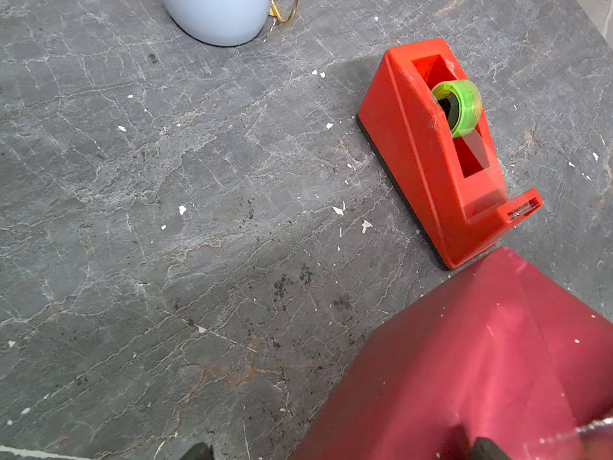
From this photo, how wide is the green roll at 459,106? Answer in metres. 0.026
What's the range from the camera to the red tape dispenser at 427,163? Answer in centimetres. 24.6
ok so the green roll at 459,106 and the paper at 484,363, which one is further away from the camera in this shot green roll
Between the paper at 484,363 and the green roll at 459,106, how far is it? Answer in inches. 7.5
